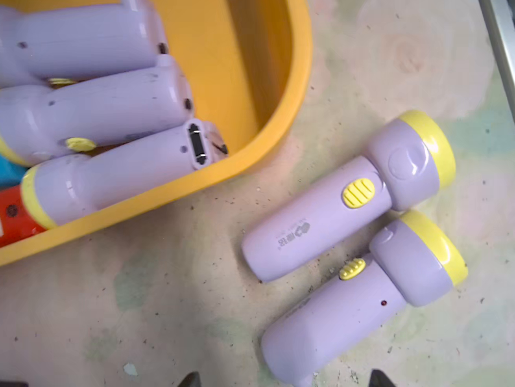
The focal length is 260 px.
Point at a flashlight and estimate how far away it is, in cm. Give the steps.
Location: (412, 267)
Opposite edges: (266, 362), (447, 238)
Span in the image = sqrt((447 - 266)^2 + (362 - 238)^2) = 219 px
Actual span ≈ 11.9 cm
Distance from the camera = focal length * actual span / span in the image = 260 * 11.9 / 219 = 14.1 cm
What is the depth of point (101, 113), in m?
0.151
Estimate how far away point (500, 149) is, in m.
0.164
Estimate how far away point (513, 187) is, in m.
0.164
